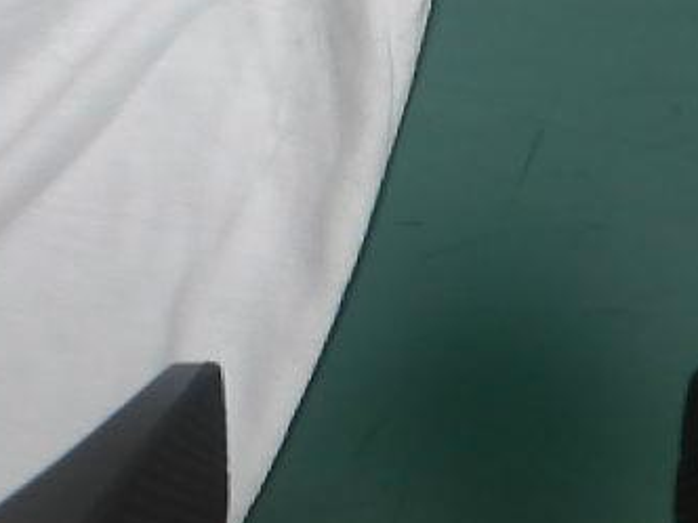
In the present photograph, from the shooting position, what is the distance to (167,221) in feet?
0.866

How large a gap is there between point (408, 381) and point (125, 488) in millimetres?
170

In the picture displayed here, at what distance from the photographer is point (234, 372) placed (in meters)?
0.261

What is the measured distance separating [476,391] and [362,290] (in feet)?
0.123

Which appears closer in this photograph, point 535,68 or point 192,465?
point 192,465

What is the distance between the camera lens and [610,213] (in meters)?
0.254

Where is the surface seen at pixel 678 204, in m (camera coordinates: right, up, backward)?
(0.082, 0.014, -0.252)

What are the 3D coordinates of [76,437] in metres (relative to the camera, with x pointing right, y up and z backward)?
(-0.065, -0.042, -0.266)

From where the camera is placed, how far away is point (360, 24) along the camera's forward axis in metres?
0.249

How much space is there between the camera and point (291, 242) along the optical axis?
0.257 m

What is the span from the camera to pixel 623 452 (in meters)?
0.252

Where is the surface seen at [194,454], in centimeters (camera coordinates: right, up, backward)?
(-1.6, -2.0, -11.2)

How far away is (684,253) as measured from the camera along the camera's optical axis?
0.825 ft

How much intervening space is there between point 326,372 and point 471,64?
0.282 ft

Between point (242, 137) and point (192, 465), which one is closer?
point (192, 465)

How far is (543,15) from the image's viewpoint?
0.259 meters

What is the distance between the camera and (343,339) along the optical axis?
26.2 cm

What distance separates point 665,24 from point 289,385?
0.429ft

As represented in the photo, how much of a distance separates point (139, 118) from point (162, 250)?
0.110ft

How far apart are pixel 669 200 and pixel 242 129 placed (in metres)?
0.107
